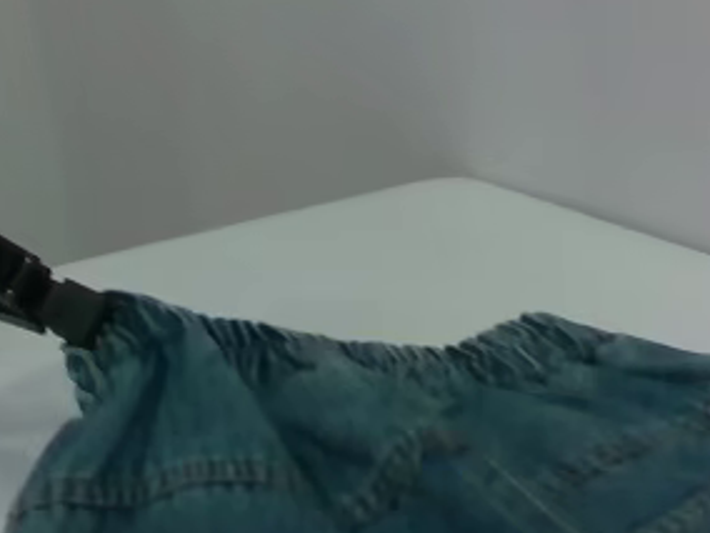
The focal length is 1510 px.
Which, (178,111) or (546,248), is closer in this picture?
(546,248)

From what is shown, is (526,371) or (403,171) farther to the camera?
(403,171)

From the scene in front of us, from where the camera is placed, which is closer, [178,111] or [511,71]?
[511,71]

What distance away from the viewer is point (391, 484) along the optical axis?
21.81 inches

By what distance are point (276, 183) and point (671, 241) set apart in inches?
17.96

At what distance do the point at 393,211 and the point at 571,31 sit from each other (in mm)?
170

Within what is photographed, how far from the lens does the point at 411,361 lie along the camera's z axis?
664 mm

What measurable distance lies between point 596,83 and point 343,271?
6.56 inches

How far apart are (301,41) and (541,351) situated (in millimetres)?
465

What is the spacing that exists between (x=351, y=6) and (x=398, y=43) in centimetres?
5.7

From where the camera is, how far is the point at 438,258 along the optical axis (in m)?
0.822

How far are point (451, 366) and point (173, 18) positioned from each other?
0.676 m

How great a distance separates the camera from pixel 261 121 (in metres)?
1.172

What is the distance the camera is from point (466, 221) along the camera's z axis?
0.880 metres

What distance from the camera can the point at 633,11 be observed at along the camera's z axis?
0.756m

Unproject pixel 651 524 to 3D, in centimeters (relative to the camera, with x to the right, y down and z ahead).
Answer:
(9.9, 8.6, 51.7)

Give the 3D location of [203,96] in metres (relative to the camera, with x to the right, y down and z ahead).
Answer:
(-0.126, -0.142, 1.256)

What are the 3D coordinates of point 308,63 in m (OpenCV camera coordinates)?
(-0.033, -0.144, 1.070)

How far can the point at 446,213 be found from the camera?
35.48 inches

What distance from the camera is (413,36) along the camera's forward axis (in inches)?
37.00

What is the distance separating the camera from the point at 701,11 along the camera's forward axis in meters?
0.716
